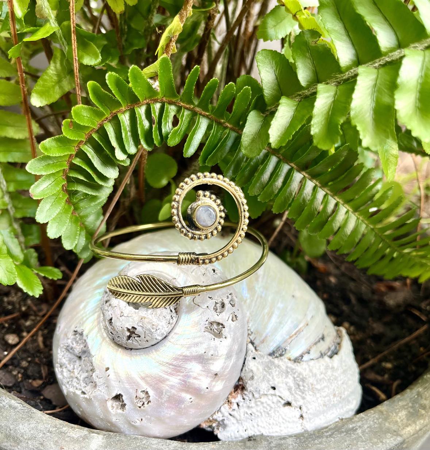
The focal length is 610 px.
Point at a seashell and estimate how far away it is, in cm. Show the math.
Position in the image: (269, 351)
Edges: (56, 340), (354, 362)
Span in the image = sqrt((354 - 56)**2 + (362 - 340)**2) = 299 px
Actual span ~ 12.8 cm
Depth = focal length * actual span / span in the image = 610 * 12.8 / 299 = 26.1 cm
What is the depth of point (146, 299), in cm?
23.9
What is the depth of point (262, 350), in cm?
26.8
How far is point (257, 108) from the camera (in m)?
0.25
